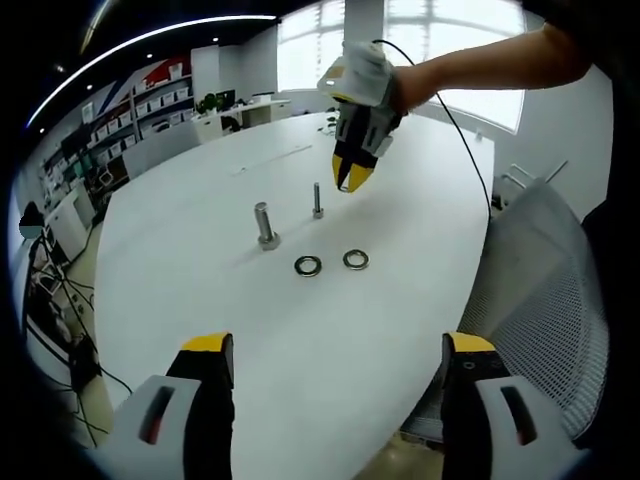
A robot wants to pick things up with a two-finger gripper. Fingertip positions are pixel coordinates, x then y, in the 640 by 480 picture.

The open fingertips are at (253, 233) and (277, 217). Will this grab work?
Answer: Yes

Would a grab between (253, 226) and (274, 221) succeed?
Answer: Yes

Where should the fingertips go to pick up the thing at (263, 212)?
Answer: [[253, 218], [277, 231]]

